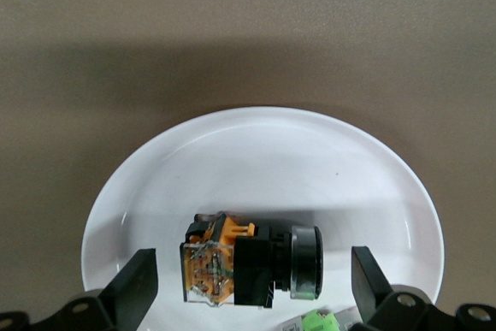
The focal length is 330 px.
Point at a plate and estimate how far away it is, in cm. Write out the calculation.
Pixel: (299, 166)
Endpoints: (82, 254), (423, 187)
Span in the image = √((423 − 82)² + (254 − 187)²) = 348 px
Real span ≈ 17.1 cm
Depth = focal length × real span ÷ span in the image = 330 × 17.1 ÷ 348 = 16.2 cm
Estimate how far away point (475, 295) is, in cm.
20.2
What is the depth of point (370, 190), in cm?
17.4
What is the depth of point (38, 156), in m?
0.168
